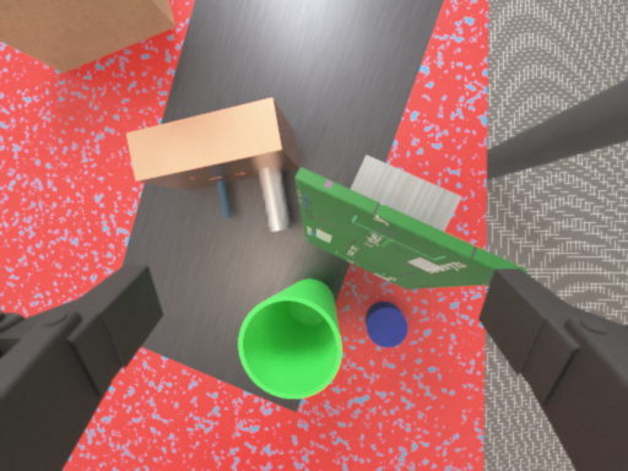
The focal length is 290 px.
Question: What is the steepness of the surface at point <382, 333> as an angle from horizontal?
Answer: 0 degrees.

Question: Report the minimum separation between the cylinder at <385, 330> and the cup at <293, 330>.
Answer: 3.0 centimetres.

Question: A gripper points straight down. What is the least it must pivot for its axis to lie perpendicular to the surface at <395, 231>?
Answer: 72 degrees.

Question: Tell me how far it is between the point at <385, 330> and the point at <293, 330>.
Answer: 8.5 centimetres.

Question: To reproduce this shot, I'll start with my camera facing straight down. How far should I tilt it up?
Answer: 8 degrees.

